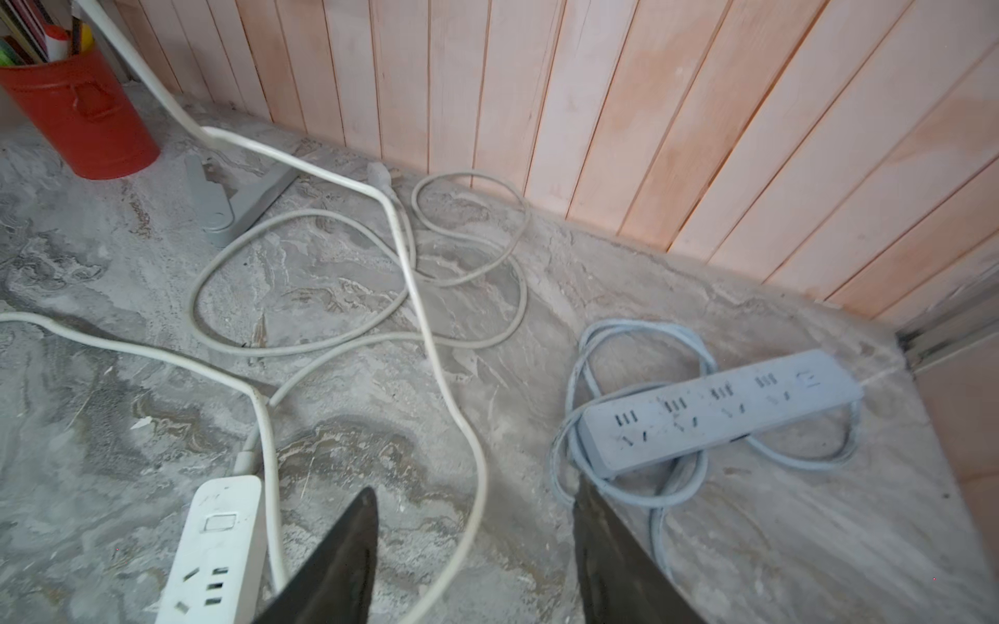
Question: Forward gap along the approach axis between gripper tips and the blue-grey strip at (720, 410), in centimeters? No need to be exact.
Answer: 14 cm.

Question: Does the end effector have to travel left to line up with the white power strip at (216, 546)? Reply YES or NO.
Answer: YES.

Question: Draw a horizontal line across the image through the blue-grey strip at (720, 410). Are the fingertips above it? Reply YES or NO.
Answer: NO.

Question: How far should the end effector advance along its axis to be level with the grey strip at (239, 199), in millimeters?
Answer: 337 mm.

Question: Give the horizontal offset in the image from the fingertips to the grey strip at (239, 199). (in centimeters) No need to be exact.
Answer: Left: 27 cm.

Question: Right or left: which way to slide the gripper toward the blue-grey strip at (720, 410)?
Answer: Right.

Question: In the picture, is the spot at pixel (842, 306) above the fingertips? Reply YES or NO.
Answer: YES.

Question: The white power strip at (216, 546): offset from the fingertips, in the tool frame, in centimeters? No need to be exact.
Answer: Left: 16 cm / down: 12 cm / forward: 6 cm.

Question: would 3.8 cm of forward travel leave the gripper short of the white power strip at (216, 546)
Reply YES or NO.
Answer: YES.

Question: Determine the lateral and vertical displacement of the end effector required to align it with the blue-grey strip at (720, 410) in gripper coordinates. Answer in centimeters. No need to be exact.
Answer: Right: 18 cm / down: 9 cm.

